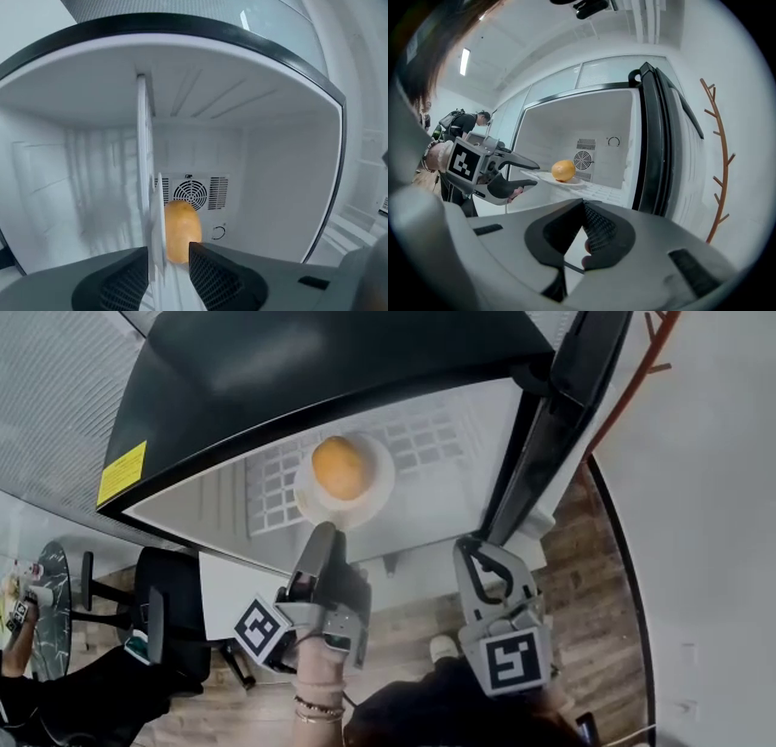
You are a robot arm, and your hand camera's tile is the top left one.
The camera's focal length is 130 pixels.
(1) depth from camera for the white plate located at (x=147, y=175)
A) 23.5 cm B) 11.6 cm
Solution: B)
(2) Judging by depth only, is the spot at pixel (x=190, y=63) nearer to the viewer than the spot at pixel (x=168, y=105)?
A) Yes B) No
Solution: A)
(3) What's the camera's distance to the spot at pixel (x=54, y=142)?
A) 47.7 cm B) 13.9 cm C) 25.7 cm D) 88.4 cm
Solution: B)
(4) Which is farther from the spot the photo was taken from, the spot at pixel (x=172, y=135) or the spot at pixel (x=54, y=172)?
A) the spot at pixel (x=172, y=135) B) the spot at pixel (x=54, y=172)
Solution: A)
